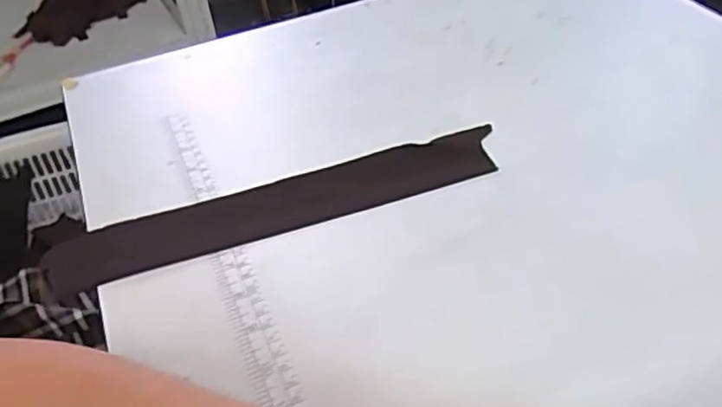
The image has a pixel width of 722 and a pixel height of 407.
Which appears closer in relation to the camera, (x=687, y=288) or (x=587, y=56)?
(x=687, y=288)

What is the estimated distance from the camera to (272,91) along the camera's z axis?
1.706ft

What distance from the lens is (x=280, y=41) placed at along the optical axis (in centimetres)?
57.5

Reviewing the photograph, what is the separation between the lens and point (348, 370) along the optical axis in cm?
33.5

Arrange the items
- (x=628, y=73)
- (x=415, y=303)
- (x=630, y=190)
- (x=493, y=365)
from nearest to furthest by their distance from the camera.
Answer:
(x=493, y=365) → (x=415, y=303) → (x=630, y=190) → (x=628, y=73)

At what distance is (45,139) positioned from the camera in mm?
712

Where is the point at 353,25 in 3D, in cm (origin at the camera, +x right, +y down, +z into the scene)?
(-0.7, -15.9, 59.0)

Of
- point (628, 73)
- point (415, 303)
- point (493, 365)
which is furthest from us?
point (628, 73)

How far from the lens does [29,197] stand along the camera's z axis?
0.730 metres

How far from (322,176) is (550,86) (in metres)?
0.199

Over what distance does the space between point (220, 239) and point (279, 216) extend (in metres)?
0.039

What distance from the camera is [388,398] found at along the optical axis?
322mm

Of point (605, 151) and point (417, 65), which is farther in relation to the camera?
point (417, 65)

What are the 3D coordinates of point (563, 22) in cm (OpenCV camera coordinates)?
(17.5, -15.7, 57.1)

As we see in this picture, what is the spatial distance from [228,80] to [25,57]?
1.395m

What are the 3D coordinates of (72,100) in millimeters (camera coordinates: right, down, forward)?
(-239, -85, 544)

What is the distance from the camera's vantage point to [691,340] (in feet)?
1.084

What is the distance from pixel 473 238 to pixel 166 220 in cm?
19.6

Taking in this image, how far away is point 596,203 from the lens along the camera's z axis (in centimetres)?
40.8

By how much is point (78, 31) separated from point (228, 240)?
5.246 ft

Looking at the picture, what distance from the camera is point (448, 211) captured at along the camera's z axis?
0.409m

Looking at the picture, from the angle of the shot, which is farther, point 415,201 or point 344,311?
point 415,201

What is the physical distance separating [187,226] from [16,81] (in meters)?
1.462
